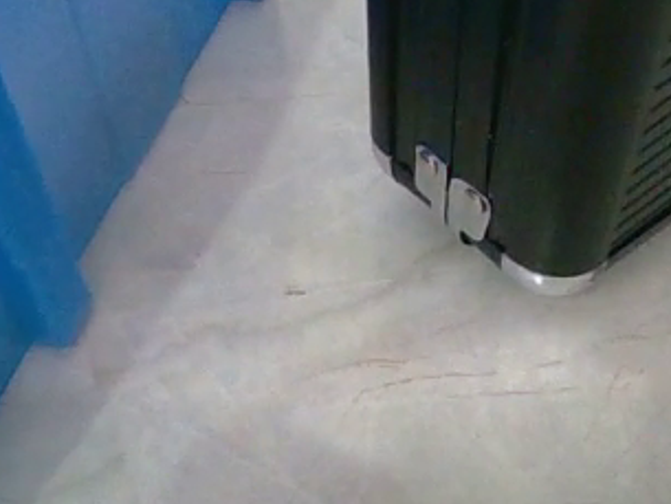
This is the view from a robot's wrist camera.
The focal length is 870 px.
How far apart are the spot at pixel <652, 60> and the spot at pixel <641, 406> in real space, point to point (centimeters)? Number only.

7.6

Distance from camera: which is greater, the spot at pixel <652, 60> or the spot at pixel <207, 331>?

spot at pixel <207, 331>

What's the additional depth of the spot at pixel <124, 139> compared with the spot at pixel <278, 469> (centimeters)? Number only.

4.4

